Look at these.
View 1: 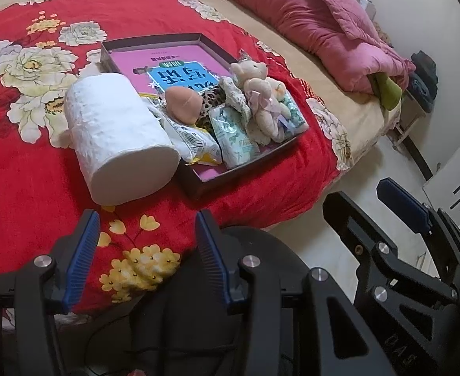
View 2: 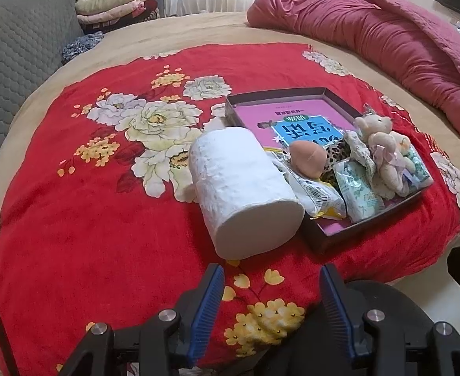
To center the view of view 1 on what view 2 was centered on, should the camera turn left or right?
left

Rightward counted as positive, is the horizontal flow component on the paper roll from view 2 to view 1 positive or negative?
negative

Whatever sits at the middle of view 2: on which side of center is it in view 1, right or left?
left

